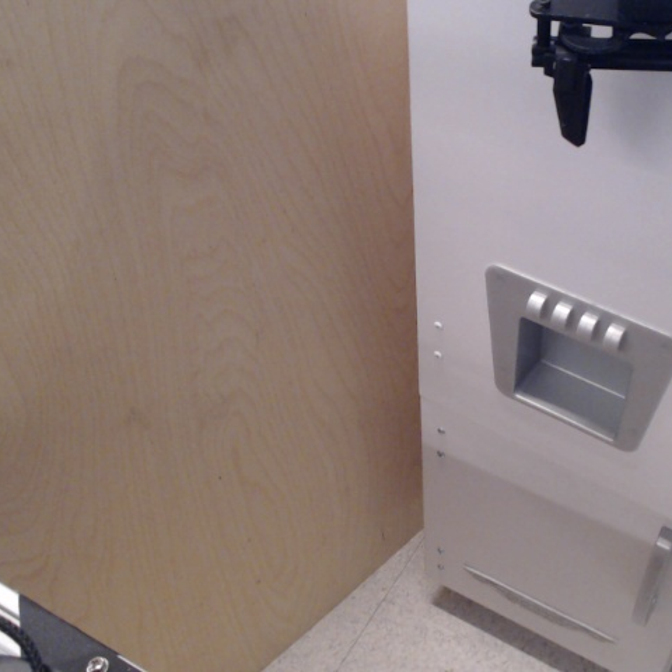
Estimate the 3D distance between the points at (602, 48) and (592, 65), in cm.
0.8
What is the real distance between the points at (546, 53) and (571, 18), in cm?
2.2
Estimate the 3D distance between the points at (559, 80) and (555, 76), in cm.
0.3
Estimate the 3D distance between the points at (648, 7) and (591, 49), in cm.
3.4
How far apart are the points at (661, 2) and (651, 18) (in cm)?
0.8
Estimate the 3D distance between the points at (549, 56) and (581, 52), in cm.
1.5
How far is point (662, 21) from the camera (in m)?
0.353
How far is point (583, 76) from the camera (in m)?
0.376
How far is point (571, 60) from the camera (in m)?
0.371
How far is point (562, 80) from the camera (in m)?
0.380
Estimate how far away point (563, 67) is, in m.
0.375
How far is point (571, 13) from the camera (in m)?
0.364
